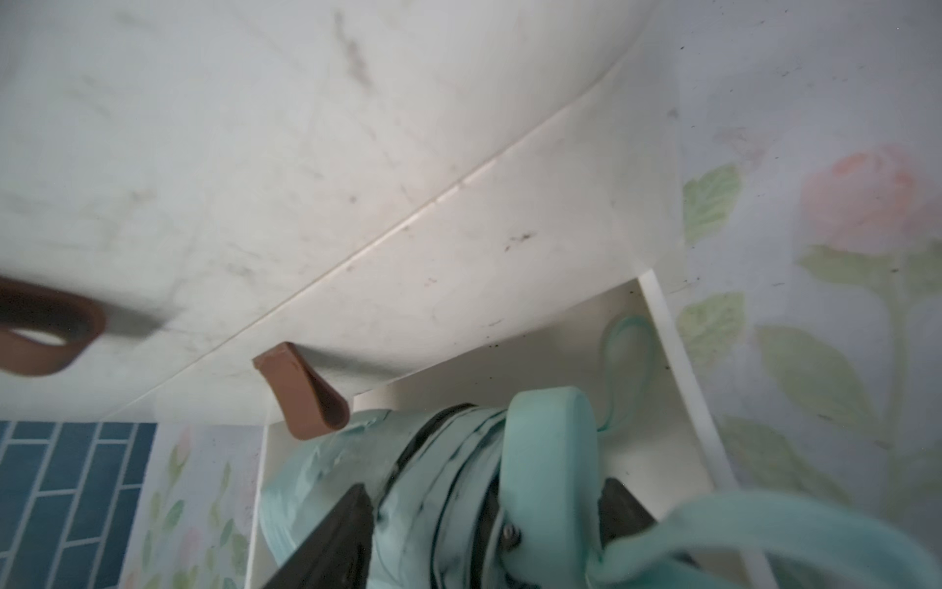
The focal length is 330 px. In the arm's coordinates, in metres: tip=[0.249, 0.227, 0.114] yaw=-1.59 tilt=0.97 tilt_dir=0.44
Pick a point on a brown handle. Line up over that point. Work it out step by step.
Brown handle: at (315, 410)
Where the gripper would land: (584, 470)
Error right in the picture ~ -0.051 m
Error up in the picture ~ 0.023 m
Picture right, in the arm's axes = (cos(yaw), sin(yaw)) = (cos(-1.59), sin(-1.59)) = (-0.019, -1.000)
Picture up, in the arm's axes = (-sin(yaw), cos(yaw)) = (1.000, -0.019)
Move = error right * picture right + error up * picture up = -0.051 * (-0.019, -1.000) + 0.023 * (1.000, -0.019) = (0.024, 0.051) m
New position = tip + move = (0.249, 0.227) + (0.024, 0.051) = (0.273, 0.278) m
Distance to move = sqrt(0.024**2 + 0.051**2) = 0.056 m
Already lined up (within 0.02 m)? 0.056 >= 0.02, so no
